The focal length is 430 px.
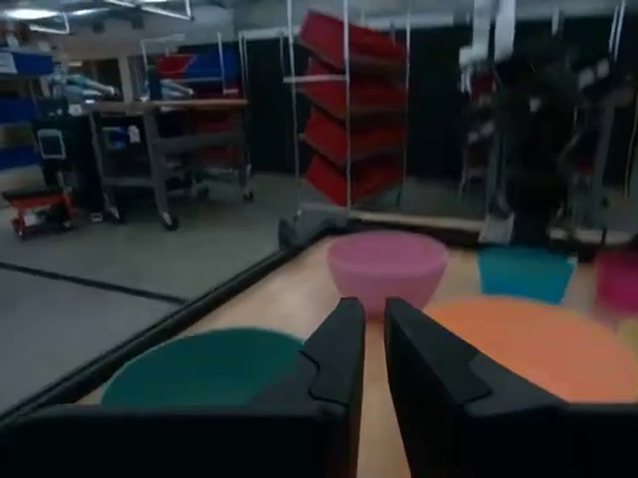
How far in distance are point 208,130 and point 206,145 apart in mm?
205

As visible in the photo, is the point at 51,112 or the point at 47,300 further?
the point at 51,112

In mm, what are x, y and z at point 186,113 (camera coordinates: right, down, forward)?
(-1241, -1183, 4118)

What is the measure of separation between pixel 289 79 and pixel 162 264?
98.16 inches

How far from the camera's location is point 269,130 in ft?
15.089

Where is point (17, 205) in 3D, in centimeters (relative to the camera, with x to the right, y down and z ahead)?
(-232.6, -26.1, 341.7)

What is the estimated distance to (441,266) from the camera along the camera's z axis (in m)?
0.495

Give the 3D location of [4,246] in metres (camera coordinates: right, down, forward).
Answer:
(-2.330, 0.055, 3.279)

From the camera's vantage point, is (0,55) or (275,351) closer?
(275,351)

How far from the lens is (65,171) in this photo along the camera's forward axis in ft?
12.273

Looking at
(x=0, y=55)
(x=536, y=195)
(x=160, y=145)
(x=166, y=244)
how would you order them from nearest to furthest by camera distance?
(x=536, y=195) → (x=166, y=244) → (x=160, y=145) → (x=0, y=55)

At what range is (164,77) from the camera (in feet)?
14.382

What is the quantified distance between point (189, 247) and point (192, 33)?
7.904 ft

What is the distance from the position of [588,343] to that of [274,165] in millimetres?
4508

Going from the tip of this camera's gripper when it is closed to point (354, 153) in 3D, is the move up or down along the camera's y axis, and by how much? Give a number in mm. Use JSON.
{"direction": "up", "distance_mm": 672}

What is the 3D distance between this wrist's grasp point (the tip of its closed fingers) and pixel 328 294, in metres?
0.481

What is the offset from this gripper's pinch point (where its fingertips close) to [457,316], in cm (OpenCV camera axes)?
(11.7, 5.4, 29.4)

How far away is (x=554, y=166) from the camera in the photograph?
0.629 metres

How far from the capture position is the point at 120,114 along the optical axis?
11.960 feet

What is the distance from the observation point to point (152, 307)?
226.0cm

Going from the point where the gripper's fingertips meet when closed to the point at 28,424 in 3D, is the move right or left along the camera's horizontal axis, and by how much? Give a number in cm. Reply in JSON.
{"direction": "left", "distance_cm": 3.9}

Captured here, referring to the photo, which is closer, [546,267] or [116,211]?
[546,267]

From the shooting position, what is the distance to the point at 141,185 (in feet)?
11.850

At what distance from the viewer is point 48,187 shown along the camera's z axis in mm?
3622

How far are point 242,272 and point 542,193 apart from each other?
477 mm

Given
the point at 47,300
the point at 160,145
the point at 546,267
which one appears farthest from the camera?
the point at 160,145

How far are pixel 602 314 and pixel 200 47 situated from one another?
459.1cm
